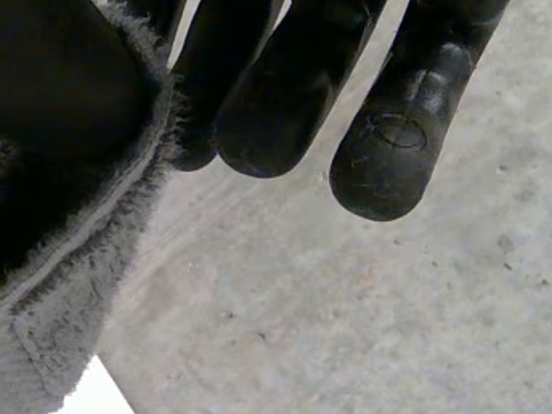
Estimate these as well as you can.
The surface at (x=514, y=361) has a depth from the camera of 0.594 meters.
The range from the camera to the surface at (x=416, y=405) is 0.610 meters.
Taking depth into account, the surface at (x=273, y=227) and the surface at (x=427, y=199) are 0.150 meters apart.
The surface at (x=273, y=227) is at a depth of 0.657 meters.
